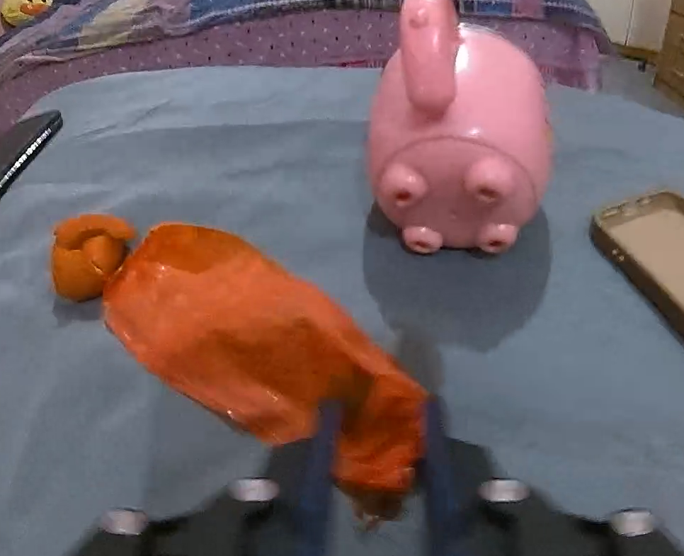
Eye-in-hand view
* **the spot at pixel <206, 215> ↔ the spot at pixel <293, 166> distance (centimetres):** 5.3
* **pixel of the orange bag:** <247, 333>
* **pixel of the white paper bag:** not visible
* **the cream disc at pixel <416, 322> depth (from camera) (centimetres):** no cream disc visible
* **the tabletop at pixel <517, 396> depth estimate (centimetres):** 12.4
